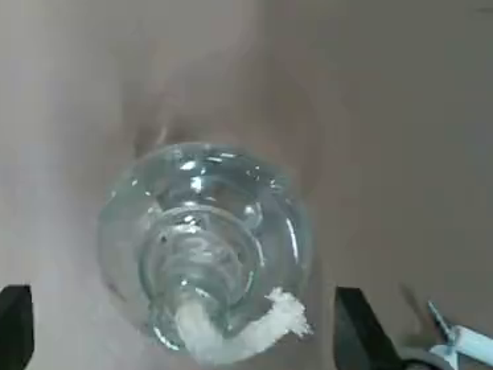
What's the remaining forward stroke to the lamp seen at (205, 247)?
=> 1.2 in
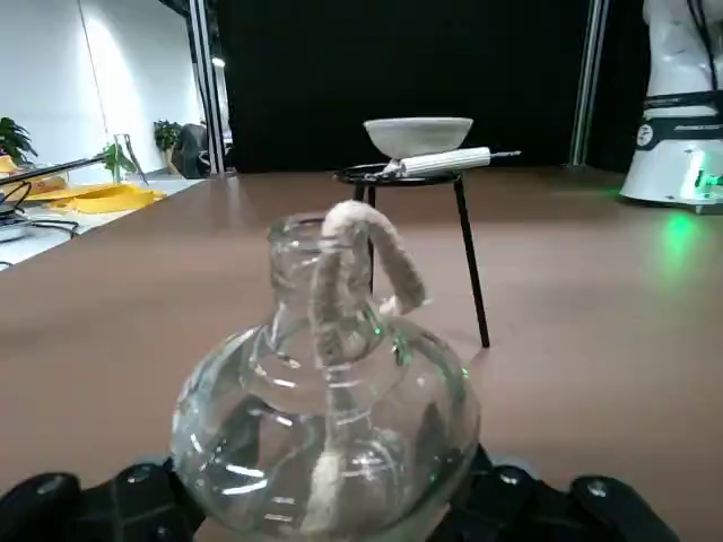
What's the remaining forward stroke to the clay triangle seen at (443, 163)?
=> 4.6 in
